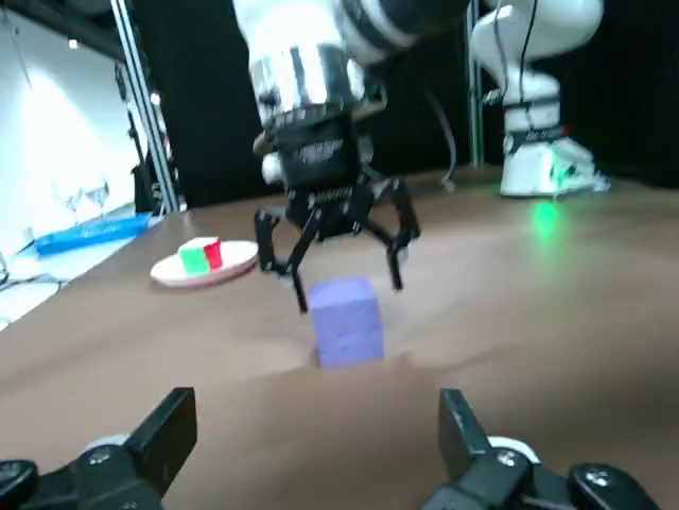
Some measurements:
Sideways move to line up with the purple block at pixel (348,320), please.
right: 1.1 cm
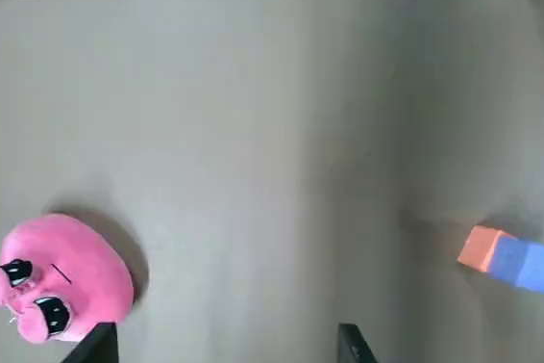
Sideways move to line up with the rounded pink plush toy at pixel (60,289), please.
left: 23.1 cm
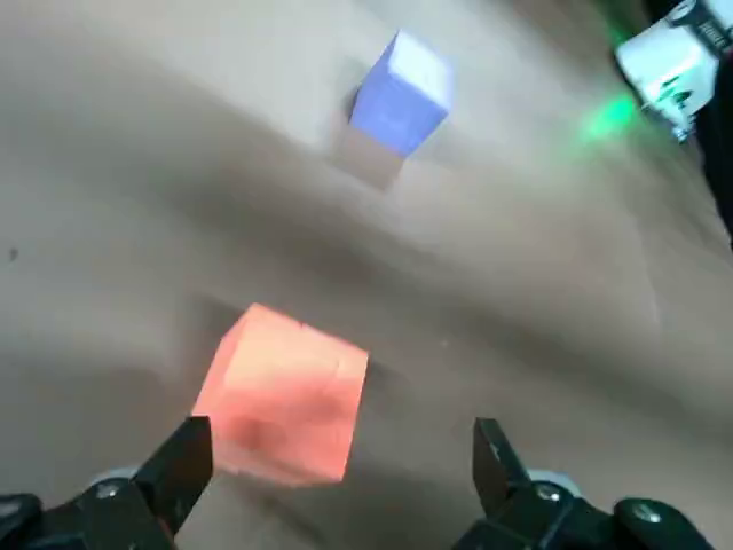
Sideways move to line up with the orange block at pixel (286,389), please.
left: 2.7 cm
